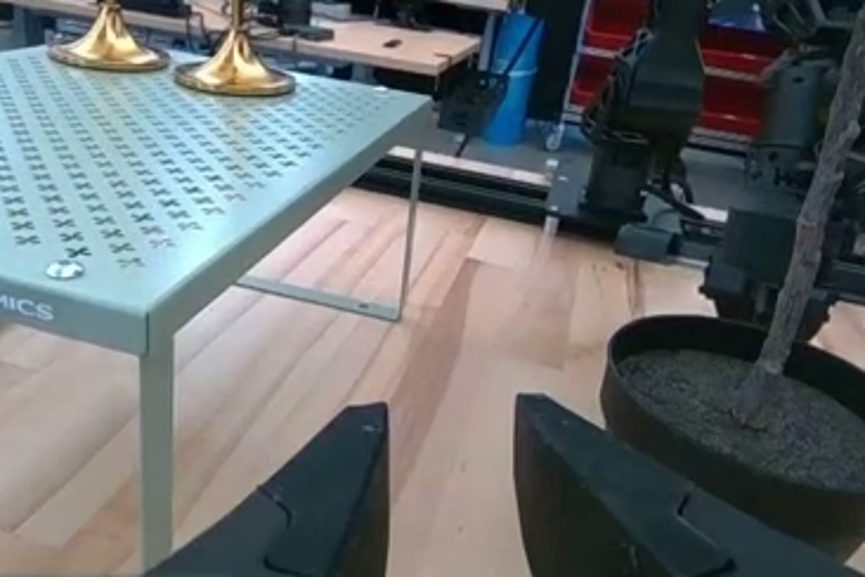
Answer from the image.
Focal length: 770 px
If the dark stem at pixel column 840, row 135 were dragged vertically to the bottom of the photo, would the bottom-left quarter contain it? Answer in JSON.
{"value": "no"}

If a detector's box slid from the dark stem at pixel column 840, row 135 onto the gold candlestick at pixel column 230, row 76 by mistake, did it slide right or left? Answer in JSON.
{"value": "left"}

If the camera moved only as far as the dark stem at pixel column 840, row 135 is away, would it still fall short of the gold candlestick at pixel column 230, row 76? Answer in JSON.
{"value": "yes"}

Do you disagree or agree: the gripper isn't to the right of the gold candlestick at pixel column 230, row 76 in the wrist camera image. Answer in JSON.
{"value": "disagree"}

